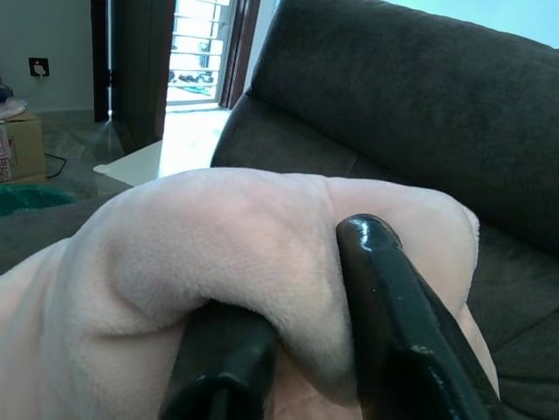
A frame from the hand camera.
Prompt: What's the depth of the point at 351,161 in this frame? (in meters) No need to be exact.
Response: 0.52 m

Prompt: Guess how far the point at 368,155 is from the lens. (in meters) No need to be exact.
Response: 0.51 m

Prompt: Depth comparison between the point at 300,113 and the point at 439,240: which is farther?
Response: The point at 300,113

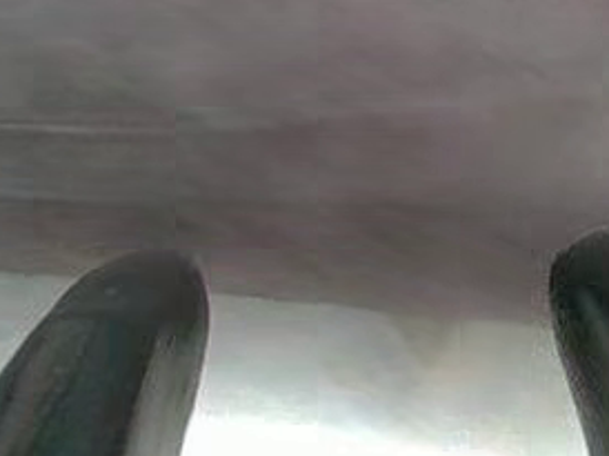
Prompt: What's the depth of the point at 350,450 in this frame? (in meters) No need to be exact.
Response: 0.64 m

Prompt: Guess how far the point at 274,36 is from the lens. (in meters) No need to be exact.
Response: 0.28 m

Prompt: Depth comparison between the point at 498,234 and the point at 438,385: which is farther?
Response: The point at 438,385

